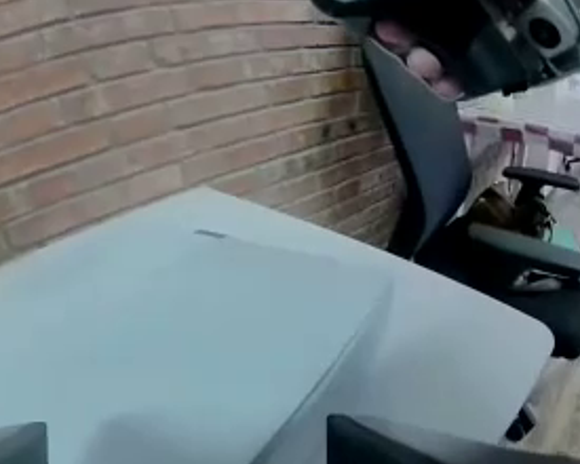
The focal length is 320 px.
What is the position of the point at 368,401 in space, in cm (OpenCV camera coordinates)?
(5.6, 10.9, 19.7)

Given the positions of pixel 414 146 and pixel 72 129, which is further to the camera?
pixel 414 146

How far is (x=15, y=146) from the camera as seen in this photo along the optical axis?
15.55 inches

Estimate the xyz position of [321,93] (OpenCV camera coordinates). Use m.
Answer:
(0.090, -0.350, 0.808)

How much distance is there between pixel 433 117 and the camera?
0.837 meters

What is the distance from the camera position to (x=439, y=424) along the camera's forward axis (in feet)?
0.588

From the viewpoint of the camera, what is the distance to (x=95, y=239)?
0.466 m

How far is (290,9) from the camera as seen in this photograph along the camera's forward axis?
686mm

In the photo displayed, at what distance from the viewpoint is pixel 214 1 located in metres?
0.566

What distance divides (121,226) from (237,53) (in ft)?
1.418

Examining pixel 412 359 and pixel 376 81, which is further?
pixel 376 81

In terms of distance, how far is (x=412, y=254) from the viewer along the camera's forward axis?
2.982ft

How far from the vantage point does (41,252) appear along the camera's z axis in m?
0.443

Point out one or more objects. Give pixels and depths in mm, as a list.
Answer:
- black office chair [427,150]: 812 mm

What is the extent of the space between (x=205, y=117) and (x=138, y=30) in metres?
0.211

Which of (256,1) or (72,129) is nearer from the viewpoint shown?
(72,129)

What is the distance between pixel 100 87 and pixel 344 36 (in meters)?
0.640

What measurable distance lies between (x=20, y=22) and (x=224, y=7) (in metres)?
0.390
